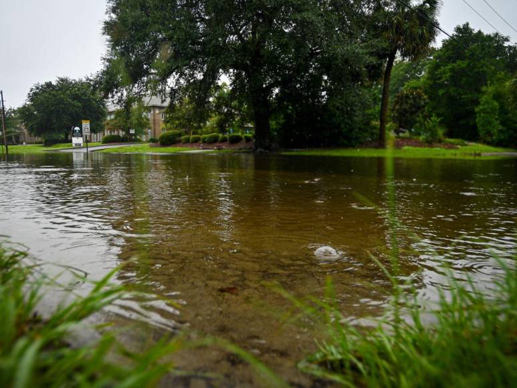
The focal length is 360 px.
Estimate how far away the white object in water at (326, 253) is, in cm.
335.7
